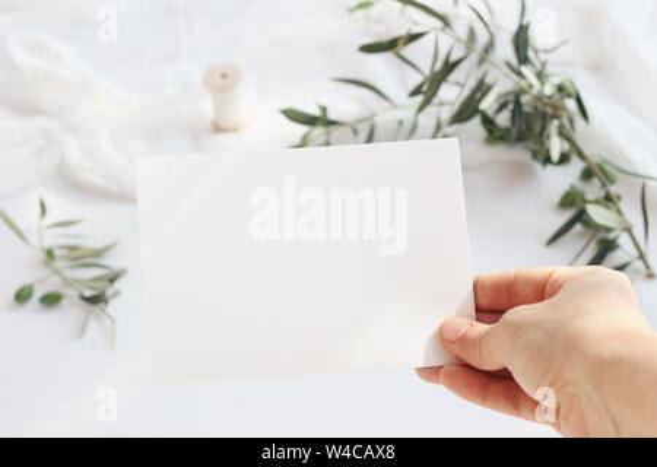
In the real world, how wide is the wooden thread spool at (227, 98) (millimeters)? 23 mm.
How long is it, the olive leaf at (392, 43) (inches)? 1.8 in.
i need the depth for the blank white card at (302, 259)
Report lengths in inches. 23.3 in.
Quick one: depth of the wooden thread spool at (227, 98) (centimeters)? 79.6 cm.
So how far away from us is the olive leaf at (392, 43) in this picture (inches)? 28.6 in.
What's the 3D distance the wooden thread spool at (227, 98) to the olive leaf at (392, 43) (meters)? 0.141 m.
